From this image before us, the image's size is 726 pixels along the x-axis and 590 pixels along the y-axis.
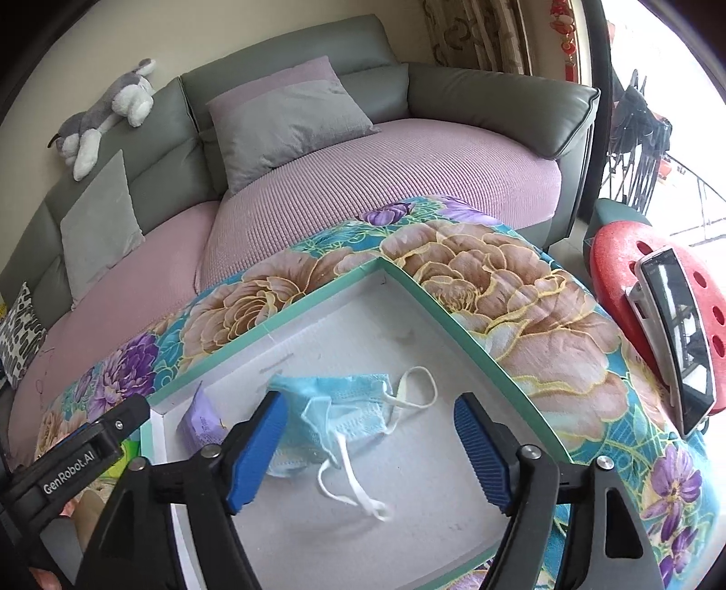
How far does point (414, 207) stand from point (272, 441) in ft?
1.047

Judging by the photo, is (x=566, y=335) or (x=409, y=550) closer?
(x=409, y=550)

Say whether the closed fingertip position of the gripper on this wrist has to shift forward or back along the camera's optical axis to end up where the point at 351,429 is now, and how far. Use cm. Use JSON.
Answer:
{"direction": "forward", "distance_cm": 2.2}

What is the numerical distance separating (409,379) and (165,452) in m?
0.242

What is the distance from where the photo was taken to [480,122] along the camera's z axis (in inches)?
21.06

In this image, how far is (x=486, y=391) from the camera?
0.167m

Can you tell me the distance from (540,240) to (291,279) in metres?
0.613

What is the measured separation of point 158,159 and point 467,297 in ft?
3.311

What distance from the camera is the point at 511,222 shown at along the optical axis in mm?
483

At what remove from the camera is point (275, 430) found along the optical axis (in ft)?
0.323

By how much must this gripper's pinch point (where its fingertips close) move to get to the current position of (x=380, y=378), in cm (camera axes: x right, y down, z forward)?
(0.6, 0.1, 4.8)

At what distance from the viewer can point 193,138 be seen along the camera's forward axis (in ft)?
2.072

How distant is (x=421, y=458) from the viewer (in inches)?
6.18

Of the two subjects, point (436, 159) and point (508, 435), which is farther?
point (436, 159)

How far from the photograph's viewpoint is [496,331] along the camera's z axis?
19.1 centimetres

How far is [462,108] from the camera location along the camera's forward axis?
1.873 ft

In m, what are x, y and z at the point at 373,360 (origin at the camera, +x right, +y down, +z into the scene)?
(0.004, 0.030, 0.210)

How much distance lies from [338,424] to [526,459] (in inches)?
4.21

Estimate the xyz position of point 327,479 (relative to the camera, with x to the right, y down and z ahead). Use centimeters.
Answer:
(-2.7, 10.5, 16.1)

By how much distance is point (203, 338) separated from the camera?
0.902 feet

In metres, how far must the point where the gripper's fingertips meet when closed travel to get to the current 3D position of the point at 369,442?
0.061

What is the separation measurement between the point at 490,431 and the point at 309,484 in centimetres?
13.6

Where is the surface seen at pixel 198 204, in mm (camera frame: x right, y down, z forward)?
(-534, -364, 703)

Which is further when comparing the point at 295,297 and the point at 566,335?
the point at 295,297

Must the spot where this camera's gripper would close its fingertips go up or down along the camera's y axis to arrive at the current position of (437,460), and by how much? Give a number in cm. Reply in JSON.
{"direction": "down", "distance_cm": 5.0}

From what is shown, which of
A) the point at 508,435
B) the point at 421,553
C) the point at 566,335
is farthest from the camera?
the point at 566,335

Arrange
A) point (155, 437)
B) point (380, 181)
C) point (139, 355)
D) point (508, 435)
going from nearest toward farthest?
point (508, 435) → point (155, 437) → point (139, 355) → point (380, 181)
